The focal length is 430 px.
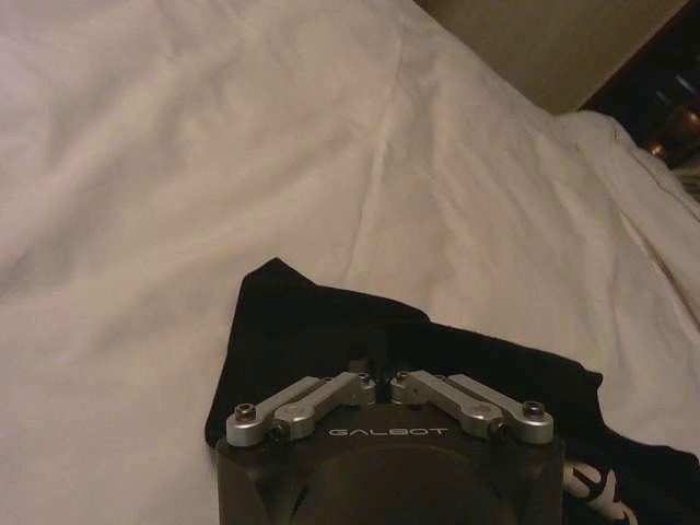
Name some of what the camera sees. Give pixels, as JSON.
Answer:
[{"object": "black cloth", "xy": [329, 329]}]

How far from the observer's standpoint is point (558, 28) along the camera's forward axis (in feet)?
9.212

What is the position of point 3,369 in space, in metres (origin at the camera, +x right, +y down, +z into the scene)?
(-0.132, 0.039, 0.161)

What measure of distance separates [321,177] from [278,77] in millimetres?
157

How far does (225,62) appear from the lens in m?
0.417

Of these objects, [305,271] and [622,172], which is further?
[622,172]

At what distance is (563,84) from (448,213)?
315.4 cm

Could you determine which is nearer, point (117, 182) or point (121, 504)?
point (121, 504)

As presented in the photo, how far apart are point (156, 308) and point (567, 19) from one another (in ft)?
11.069

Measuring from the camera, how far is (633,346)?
0.525 m

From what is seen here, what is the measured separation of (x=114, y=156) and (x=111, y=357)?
0.476 feet

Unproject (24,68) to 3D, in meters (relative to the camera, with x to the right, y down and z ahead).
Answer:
(-0.207, -0.126, 0.271)

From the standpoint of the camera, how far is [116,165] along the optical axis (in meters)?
0.266

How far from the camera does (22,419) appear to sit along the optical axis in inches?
5.98

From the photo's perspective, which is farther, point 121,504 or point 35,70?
point 35,70

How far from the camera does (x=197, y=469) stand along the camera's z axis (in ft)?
0.568

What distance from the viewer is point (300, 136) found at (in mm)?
404

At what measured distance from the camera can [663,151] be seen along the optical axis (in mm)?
2027
